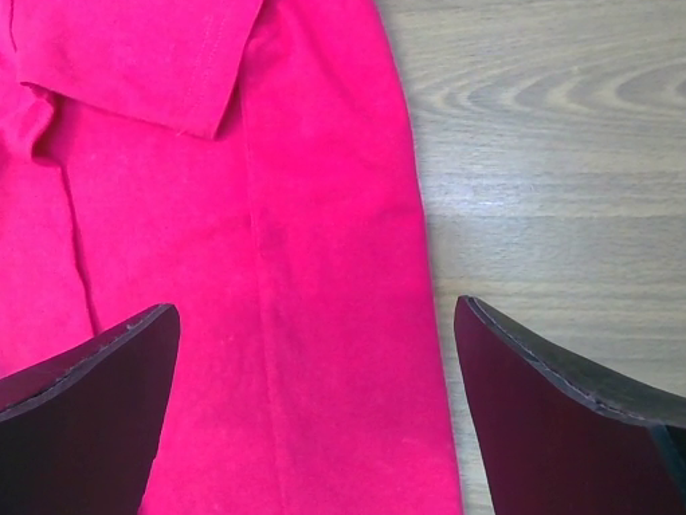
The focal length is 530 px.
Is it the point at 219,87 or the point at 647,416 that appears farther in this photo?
the point at 219,87

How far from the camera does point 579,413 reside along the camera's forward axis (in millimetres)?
75

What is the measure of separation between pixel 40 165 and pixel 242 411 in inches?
6.79

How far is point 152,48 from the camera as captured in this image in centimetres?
26.4

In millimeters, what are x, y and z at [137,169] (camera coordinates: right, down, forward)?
(-109, -47, 276)

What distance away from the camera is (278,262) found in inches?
10.55

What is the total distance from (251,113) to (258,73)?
0.80 inches

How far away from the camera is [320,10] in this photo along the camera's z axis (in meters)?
0.26

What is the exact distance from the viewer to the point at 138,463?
0.387ft

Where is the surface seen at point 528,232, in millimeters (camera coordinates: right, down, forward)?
(87, -12, 252)

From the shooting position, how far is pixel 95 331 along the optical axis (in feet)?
0.94

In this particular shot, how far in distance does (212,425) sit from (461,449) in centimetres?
12.7

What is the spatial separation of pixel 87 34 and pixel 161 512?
25.7 centimetres

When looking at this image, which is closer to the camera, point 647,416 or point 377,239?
point 647,416

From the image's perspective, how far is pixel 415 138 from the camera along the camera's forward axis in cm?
25.8

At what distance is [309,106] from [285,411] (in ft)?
0.50

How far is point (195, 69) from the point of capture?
26.3 cm

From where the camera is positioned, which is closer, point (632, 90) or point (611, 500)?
point (611, 500)

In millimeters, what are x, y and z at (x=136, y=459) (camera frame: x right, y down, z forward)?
(-46, 45, 117)

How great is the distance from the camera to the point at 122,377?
0.11 meters

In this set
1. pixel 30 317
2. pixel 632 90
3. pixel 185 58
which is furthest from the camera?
pixel 30 317

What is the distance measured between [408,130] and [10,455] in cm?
21.4

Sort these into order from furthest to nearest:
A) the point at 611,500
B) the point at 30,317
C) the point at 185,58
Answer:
the point at 30,317 → the point at 185,58 → the point at 611,500
